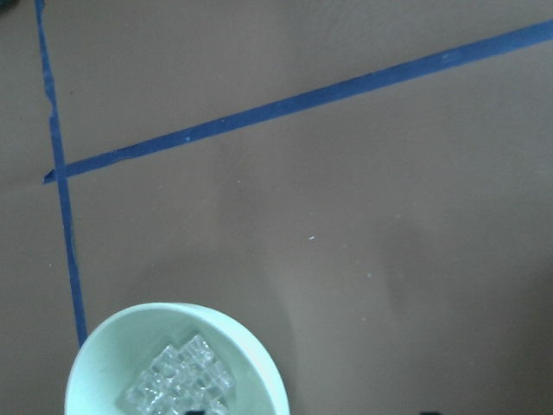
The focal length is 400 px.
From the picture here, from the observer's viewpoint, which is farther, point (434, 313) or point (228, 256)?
point (228, 256)

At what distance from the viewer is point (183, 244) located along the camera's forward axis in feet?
0.89

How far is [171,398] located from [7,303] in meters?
0.17

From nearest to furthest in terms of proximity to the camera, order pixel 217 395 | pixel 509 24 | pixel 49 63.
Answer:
1. pixel 509 24
2. pixel 217 395
3. pixel 49 63

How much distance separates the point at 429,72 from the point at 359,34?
0.05 meters

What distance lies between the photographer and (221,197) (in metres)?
0.26

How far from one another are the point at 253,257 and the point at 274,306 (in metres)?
0.03

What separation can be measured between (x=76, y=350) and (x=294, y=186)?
0.21 m

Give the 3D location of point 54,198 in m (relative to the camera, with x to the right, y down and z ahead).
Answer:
(-0.173, -0.006, 0.309)

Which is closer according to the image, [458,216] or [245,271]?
[458,216]

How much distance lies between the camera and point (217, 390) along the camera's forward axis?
0.820 feet

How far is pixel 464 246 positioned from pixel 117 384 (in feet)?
0.76

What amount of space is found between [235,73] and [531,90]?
170 mm

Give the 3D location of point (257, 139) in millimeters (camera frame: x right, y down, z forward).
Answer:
(-13, -42, 254)

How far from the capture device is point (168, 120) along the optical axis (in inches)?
10.85

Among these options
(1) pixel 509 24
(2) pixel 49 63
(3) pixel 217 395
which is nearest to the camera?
(1) pixel 509 24

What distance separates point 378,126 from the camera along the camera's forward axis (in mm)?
230

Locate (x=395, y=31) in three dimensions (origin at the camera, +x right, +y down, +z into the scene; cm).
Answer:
(6.7, -10.0, 22.8)

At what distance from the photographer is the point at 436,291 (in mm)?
219

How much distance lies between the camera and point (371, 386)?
0.23 m

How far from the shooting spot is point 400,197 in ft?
0.74

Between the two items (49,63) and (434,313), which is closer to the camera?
(434,313)

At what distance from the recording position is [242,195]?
257 mm
